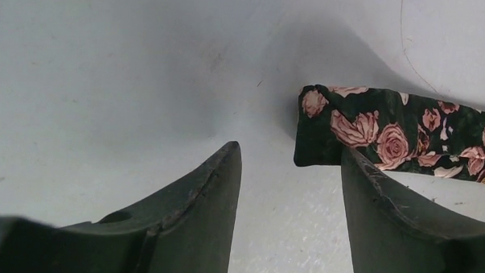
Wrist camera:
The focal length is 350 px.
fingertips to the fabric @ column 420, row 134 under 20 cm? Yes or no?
Yes.

